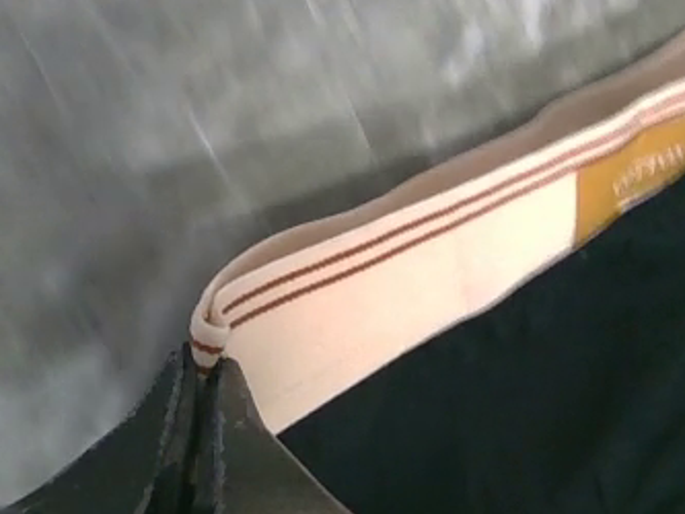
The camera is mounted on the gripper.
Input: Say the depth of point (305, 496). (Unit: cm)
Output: 8.3 cm
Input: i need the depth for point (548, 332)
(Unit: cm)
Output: 24.8 cm
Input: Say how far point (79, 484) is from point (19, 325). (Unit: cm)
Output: 9.7 cm
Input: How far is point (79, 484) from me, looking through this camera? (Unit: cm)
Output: 8.2 cm
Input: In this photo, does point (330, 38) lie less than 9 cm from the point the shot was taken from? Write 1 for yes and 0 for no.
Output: 0
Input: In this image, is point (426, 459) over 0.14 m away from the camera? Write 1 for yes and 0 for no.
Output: 1
